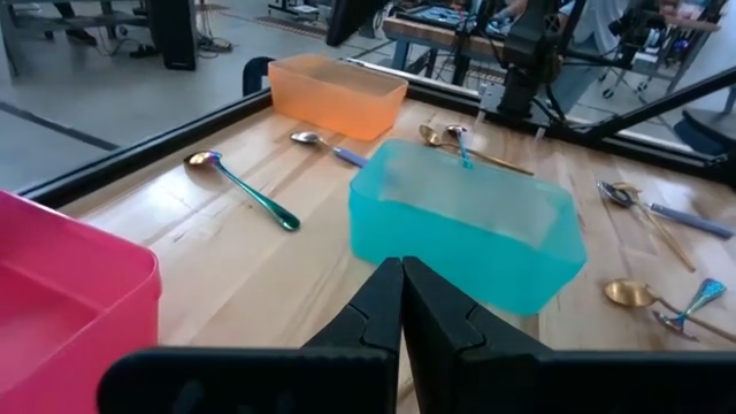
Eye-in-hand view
Shifting my gaze from the teal-handled spoon at column 202, row 159 to the iridescent spoon at column 711, row 289 in this shot, do my eyes move right or left?
A) right
B) left
-> A) right
Measuring distance in pixels from the image's bottom edge, which of the iridescent spoon at column 711, row 289 or the teal-handled spoon at column 202, row 159 is farther?
A) the iridescent spoon
B) the teal-handled spoon
-> B) the teal-handled spoon
If the teal-handled spoon at column 202, row 159 were pushed straight away from the iridescent spoon at column 711, row 289, which way would it move from the camera's view, right or left?
A) left
B) right
-> A) left
Treating the picture as a map oriented with south at the top, which is further south: the teal-handled spoon at column 202, row 159 or the iridescent spoon at column 711, row 289?
A) the teal-handled spoon
B) the iridescent spoon
-> A) the teal-handled spoon
